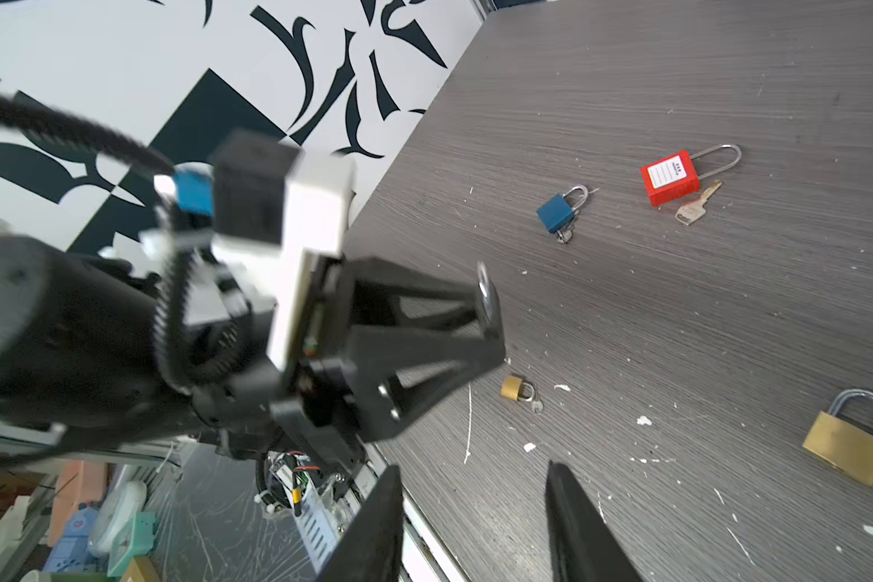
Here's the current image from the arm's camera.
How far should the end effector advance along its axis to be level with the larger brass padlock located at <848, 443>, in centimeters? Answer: 10
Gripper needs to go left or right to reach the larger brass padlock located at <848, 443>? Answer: right
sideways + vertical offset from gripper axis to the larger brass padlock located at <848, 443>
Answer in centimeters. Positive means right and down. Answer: [24, 11]
